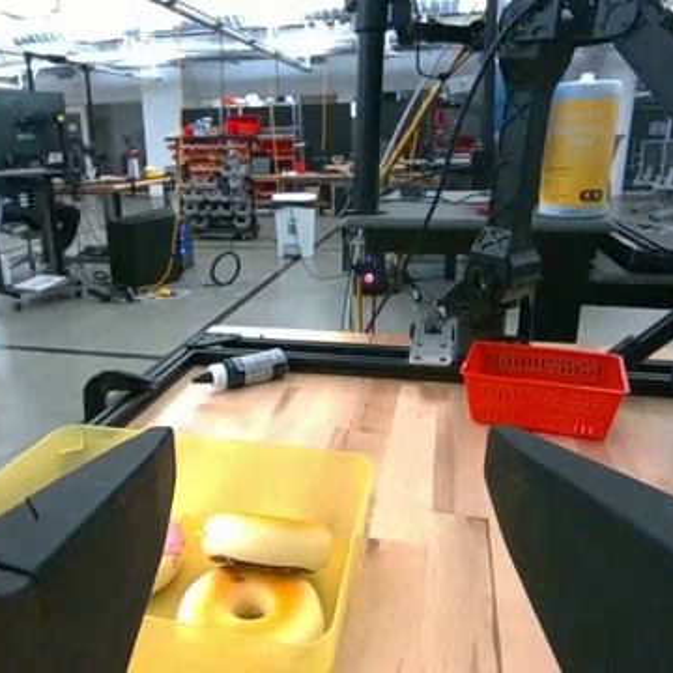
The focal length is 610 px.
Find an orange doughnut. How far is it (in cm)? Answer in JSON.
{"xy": [260, 604], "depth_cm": 34.5}
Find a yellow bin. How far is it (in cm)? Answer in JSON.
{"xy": [251, 477], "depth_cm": 46.4}
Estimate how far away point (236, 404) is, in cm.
67.7
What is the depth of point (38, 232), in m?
4.828
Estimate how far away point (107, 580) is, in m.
0.075
